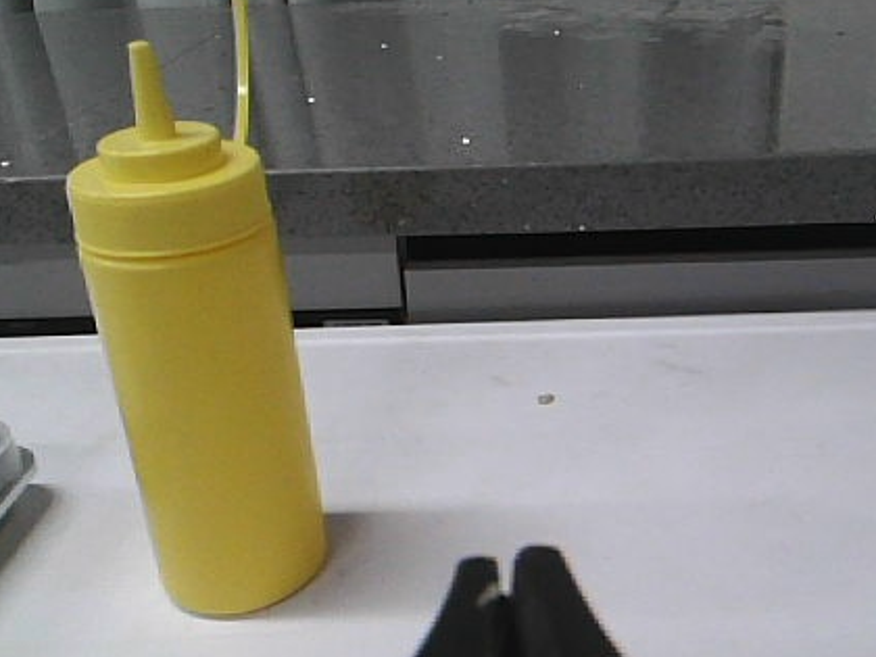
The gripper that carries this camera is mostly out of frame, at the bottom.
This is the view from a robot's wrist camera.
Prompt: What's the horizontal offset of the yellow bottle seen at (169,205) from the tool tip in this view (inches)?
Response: left 4 inches

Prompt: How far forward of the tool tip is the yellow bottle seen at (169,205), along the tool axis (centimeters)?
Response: 20 centimeters

